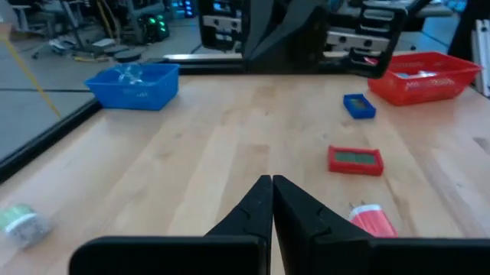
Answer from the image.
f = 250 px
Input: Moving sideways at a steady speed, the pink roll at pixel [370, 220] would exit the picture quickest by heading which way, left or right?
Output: right
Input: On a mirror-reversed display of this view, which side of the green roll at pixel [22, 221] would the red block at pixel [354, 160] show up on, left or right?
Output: left
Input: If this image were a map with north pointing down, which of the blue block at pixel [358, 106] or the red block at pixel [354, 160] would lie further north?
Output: the red block
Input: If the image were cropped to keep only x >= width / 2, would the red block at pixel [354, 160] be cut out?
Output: no
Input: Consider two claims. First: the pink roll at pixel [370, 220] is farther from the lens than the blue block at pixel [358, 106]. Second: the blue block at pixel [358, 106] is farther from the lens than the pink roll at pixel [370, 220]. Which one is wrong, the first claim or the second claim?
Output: the first claim
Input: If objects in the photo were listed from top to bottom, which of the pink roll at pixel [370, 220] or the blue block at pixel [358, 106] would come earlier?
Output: the blue block
